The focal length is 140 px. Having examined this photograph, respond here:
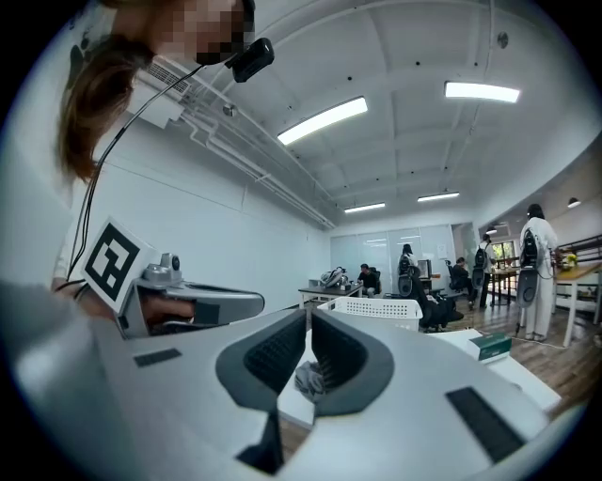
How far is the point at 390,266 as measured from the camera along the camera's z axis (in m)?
4.590

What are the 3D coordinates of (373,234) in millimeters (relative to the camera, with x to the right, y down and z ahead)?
(2663, -130, 5100)

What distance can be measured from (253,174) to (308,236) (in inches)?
107.62

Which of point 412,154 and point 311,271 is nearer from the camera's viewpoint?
point 412,154

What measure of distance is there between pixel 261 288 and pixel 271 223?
1.580 m

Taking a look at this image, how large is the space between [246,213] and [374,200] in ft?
15.658

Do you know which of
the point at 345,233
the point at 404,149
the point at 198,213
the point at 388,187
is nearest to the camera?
the point at 198,213

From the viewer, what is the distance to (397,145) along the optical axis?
8.844 feet

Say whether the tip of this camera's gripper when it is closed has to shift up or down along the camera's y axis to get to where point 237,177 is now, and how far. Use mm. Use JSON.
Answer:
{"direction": "up", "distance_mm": 1347}

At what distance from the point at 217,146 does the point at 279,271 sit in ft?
9.715

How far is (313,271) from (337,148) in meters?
3.811

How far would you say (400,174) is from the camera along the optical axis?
12.282 ft

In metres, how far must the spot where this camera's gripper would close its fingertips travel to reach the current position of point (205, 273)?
2.624

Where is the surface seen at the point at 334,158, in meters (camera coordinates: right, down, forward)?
(0.784, -2.070, 3.365)

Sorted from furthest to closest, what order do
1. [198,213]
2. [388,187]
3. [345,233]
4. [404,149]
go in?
1. [345,233]
2. [388,187]
3. [404,149]
4. [198,213]

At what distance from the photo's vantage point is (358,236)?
17.684ft

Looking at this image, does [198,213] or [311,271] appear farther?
[311,271]

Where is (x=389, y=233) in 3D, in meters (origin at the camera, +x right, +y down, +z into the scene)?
(3.169, -0.160, 4.785)

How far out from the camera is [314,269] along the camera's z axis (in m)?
4.852

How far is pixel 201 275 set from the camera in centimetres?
201.1

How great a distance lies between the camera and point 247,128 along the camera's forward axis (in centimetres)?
231.4

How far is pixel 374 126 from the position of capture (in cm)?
236.6

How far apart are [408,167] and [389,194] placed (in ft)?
4.832

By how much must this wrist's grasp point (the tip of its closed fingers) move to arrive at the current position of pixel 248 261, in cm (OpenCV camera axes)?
(-114.3, 44.4, 270.6)

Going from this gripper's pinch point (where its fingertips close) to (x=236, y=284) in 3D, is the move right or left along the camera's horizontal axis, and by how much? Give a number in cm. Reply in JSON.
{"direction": "left", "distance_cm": 130.3}

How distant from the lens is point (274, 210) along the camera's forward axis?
3.561 meters

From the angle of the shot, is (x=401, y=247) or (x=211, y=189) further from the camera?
(x=401, y=247)
